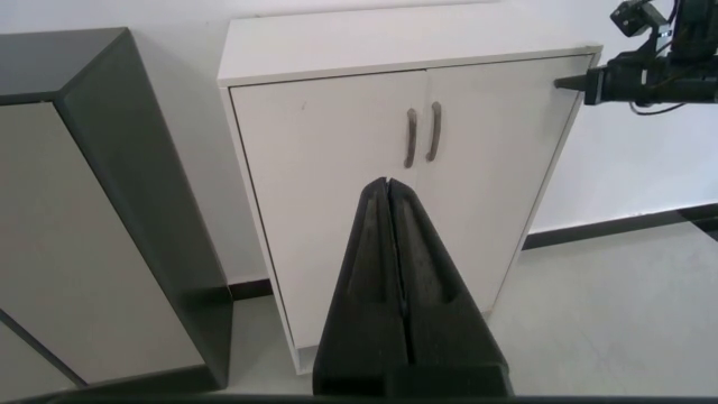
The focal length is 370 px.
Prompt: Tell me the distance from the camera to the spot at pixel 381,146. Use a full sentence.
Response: The estimated depth of the spot at pixel 381,146 from the camera is 53.5 cm.

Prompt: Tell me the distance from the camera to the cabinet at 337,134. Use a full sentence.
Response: The estimated depth of the cabinet at 337,134 from the camera is 50.7 cm.

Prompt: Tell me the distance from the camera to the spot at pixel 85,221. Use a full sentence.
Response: The estimated depth of the spot at pixel 85,221 from the camera is 52.1 cm.

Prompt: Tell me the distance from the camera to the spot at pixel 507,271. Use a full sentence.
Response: The estimated depth of the spot at pixel 507,271 from the camera is 81.2 cm.

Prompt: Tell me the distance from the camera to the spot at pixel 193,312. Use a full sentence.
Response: The estimated depth of the spot at pixel 193,312 from the camera is 76.1 cm.

